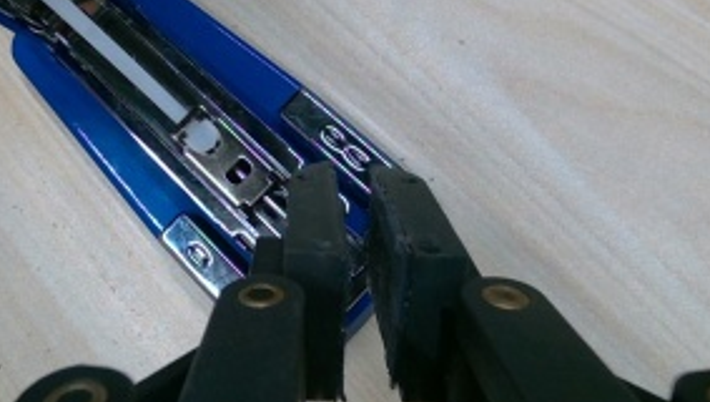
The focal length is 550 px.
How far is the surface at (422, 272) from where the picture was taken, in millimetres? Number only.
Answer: 75
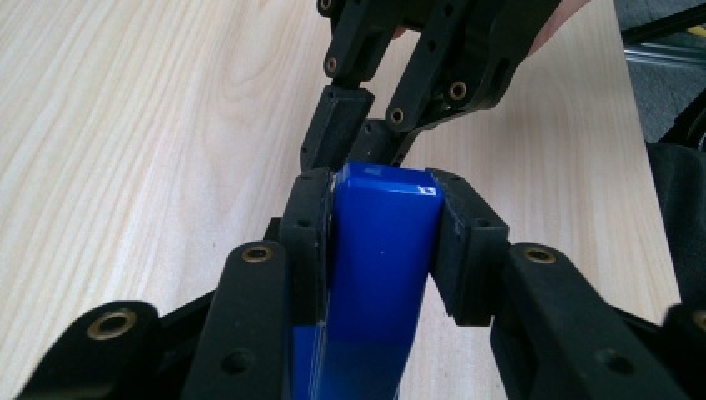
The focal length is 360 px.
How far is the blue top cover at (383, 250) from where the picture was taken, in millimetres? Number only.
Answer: 81
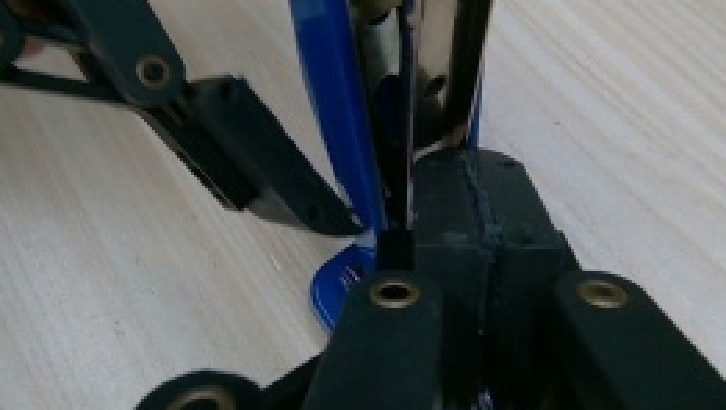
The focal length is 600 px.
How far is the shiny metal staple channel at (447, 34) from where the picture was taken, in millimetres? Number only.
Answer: 100
